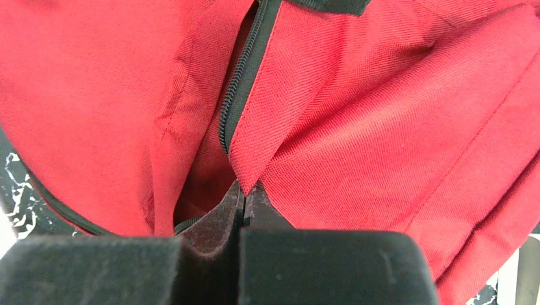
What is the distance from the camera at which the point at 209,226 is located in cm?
8.6

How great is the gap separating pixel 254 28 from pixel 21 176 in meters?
0.290

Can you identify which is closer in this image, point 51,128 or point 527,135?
point 527,135

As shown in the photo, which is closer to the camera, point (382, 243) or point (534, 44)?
point (382, 243)

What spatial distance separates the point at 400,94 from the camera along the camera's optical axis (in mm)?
154

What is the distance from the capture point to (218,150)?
184mm

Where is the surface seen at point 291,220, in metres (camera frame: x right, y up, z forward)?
(0.013, -0.040, 0.173)

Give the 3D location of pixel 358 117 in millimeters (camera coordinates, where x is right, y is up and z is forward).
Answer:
(45, 18, 154)

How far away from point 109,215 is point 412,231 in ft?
0.742

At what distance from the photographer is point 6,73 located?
8.25 inches

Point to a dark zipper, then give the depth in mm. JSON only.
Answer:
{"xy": [241, 81], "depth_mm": 129}

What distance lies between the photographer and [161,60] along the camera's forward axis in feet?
0.698

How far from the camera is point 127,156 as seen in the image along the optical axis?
8.93 inches

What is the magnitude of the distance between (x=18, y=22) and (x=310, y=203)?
23.5 centimetres

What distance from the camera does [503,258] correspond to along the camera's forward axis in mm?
197

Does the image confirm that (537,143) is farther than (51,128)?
No

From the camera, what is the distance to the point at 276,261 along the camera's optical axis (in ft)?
0.105

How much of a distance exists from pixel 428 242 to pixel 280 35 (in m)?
0.172
